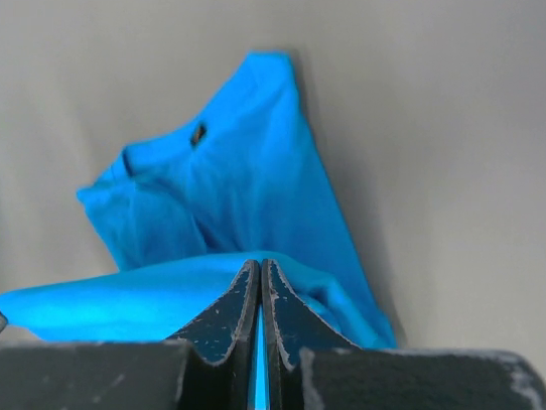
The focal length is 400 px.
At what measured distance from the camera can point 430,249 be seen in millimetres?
245

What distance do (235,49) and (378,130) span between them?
11.8 cm

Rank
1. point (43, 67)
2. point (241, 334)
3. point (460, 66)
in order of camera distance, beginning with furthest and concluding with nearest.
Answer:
1. point (43, 67)
2. point (460, 66)
3. point (241, 334)

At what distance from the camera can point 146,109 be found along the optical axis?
328 millimetres

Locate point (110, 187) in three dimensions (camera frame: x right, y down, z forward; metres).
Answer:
(-0.139, -0.015, 0.337)

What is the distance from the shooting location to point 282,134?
26.3 cm

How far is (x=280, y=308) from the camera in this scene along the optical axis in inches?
3.77

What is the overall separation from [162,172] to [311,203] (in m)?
0.13

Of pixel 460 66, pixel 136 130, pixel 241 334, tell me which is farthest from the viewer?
pixel 136 130

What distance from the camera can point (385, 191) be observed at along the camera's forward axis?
253 mm

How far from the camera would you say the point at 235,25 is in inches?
11.06

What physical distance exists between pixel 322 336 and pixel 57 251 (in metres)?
0.41

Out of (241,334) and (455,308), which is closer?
(241,334)

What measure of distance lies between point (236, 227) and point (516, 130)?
0.618ft

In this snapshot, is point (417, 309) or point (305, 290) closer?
point (305, 290)

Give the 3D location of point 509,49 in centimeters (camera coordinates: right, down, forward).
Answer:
(12.7, -8.3, 21.2)

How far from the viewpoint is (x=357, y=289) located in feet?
0.86

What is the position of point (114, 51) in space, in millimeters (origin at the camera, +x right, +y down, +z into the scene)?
(-134, -129, 334)

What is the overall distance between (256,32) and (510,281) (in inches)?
8.94

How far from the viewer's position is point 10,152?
1.380ft

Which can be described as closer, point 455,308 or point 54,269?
point 455,308

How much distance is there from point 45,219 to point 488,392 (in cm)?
45.9

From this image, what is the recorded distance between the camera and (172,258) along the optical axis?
32.8 centimetres
